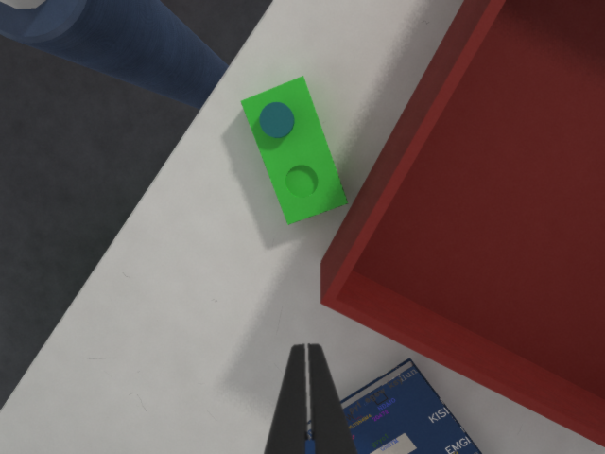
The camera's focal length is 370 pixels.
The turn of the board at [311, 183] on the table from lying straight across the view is 70°.
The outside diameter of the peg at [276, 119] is 2.2 centimeters.
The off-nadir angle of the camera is 11°.
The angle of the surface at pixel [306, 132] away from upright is 90°.
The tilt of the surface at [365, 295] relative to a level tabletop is 90°.
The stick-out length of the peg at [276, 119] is 0.7 centimeters.
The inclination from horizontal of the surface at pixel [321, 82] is 0°.
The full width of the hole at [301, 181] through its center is 2.2 centimeters.
